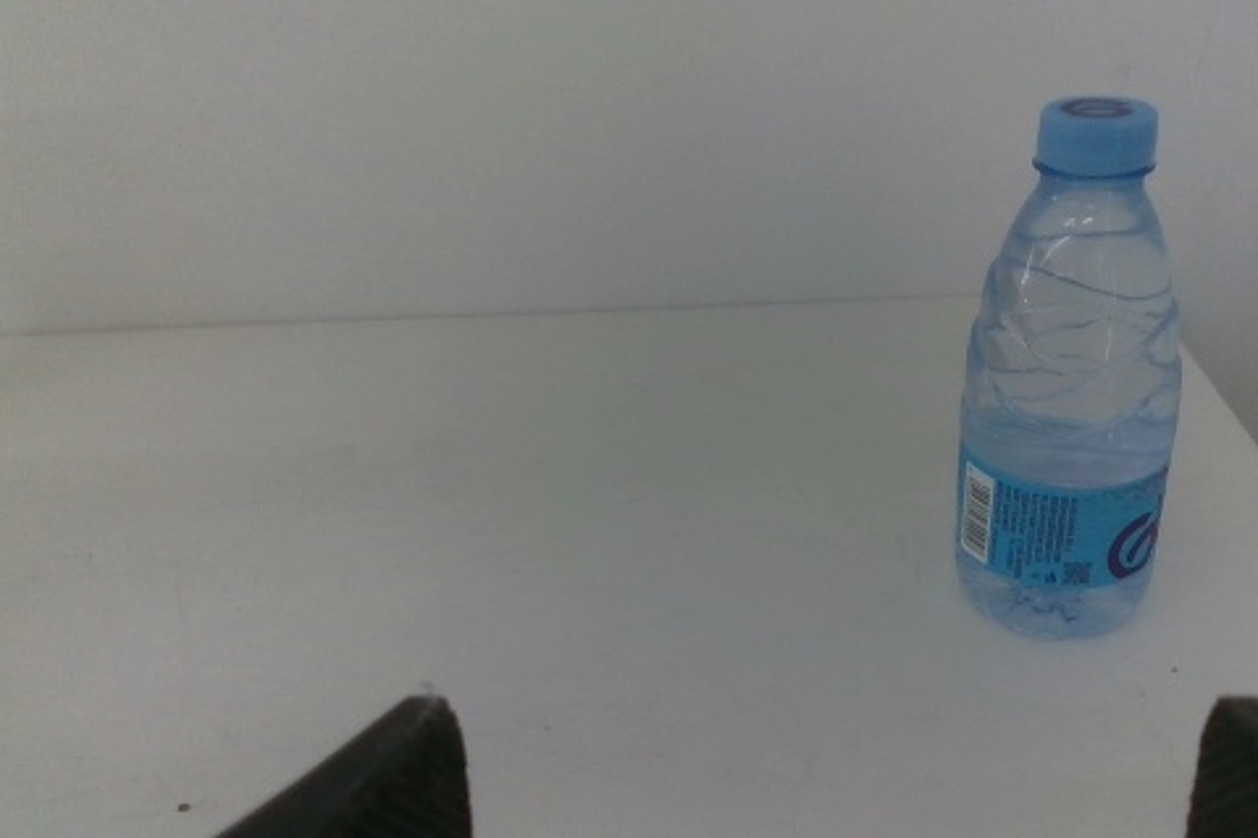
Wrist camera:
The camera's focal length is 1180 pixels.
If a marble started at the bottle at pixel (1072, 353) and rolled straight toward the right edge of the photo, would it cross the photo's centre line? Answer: No.
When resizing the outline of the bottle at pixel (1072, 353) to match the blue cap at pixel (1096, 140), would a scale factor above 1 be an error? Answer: Yes.
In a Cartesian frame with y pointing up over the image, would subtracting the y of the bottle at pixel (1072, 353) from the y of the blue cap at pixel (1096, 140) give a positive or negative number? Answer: Positive.
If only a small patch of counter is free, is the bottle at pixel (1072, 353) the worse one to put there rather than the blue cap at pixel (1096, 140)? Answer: Yes.
